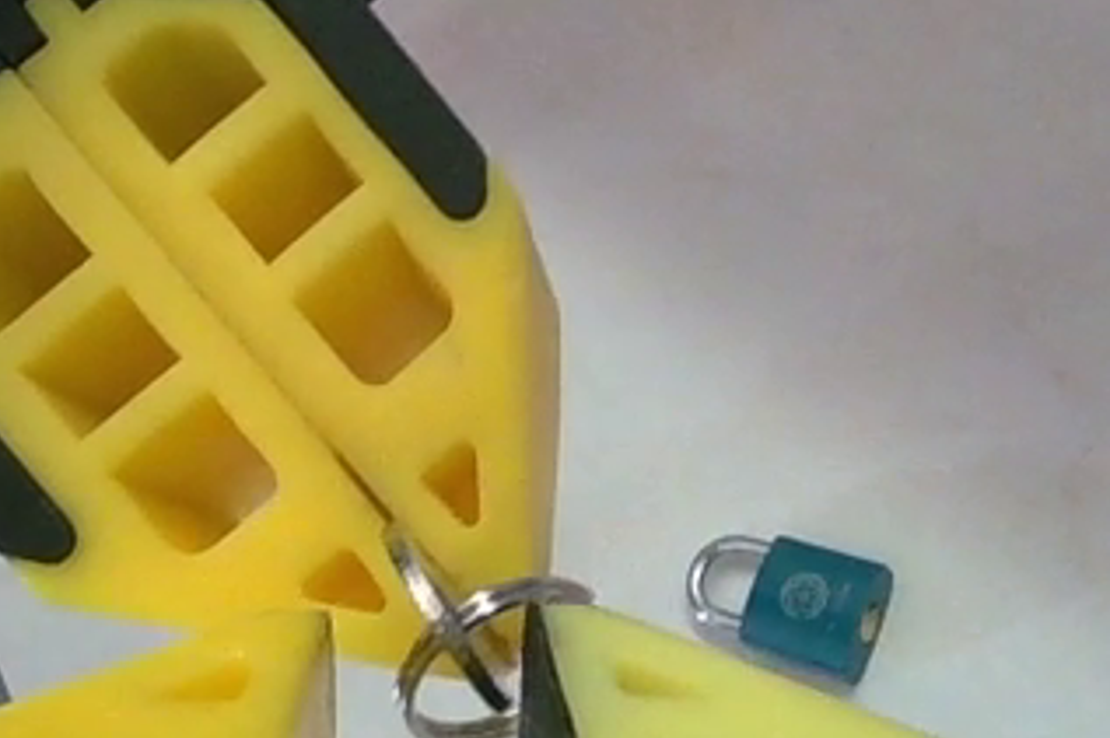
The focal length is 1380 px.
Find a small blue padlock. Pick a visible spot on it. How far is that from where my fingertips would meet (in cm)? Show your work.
Where the fingertips would meet: pixel (433, 676), depth ≈ 9.4 cm
Small blue padlock: pixel (814, 613), depth ≈ 27.9 cm
Ahead = object depth - fingertip depth = 27.9 - 9.4 = 18.5 cm
Right of the fingertips ≈ 8.0 cm
Down from the fingertips ≈ 5.4 cm
Distance = √(ahead² + right² + down²) = √(18.5² + 8.0² + 5.4²) = 20.9 cm
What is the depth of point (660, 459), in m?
0.332
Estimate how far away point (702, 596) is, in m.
0.304
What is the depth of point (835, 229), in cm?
34.0
